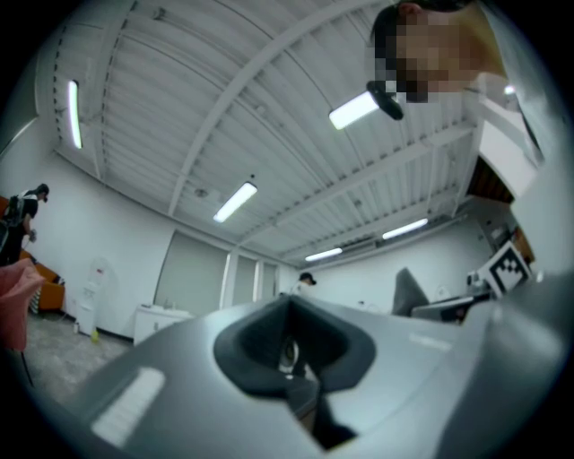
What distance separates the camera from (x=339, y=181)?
2028 mm

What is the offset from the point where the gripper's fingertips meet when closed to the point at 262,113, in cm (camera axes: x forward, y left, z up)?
(107.0, 28.3, 131.7)

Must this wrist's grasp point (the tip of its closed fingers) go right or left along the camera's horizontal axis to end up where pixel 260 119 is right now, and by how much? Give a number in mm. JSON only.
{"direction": "left", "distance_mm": 314}

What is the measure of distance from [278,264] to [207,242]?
249.9 centimetres

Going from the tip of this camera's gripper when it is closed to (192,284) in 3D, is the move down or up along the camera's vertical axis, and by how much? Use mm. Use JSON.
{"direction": "down", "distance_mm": 1187}

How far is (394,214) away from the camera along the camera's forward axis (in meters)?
2.683

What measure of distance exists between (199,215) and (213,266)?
1.324 m

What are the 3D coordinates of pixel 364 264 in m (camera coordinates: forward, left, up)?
(4.068, -2.560, -1.174)

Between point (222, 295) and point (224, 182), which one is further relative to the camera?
point (222, 295)

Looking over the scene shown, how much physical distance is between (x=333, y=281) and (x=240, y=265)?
3.211 meters

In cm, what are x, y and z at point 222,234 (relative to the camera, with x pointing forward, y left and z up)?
(331.3, 168.9, -12.1)

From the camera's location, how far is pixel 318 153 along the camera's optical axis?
5.409 ft

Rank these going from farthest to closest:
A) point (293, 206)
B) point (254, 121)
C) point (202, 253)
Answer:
point (202, 253) > point (293, 206) > point (254, 121)

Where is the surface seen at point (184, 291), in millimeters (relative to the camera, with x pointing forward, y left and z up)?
(2357, 2247, -1352)

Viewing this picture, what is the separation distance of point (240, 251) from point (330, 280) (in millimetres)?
3274

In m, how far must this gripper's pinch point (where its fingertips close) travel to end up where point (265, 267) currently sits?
4.483

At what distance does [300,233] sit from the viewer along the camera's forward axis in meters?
3.510

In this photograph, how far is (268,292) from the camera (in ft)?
13.313

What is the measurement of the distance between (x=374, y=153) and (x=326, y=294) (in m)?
4.499

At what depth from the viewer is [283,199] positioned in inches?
96.28

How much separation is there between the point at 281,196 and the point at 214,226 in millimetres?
1978

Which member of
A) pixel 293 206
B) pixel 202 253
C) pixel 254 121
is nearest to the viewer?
pixel 254 121

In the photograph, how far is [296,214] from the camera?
2.482m

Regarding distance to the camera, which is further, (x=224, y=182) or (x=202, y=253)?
(x=202, y=253)

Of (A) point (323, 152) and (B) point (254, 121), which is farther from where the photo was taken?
(A) point (323, 152)

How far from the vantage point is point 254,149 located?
159.4 centimetres

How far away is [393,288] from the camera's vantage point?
3205mm
